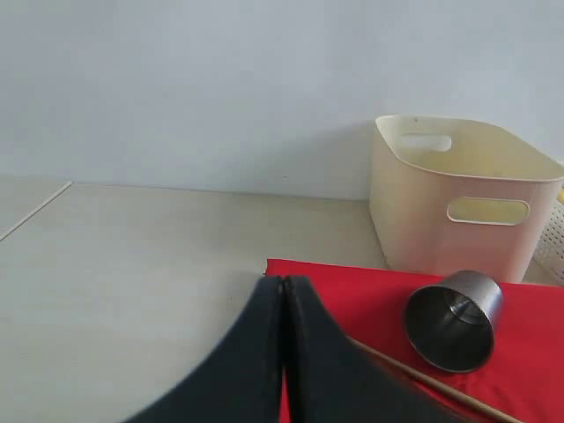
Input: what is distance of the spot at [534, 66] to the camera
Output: about 0.588 metres
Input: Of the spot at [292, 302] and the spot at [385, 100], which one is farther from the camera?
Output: the spot at [385, 100]
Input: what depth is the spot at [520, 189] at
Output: about 0.418 metres
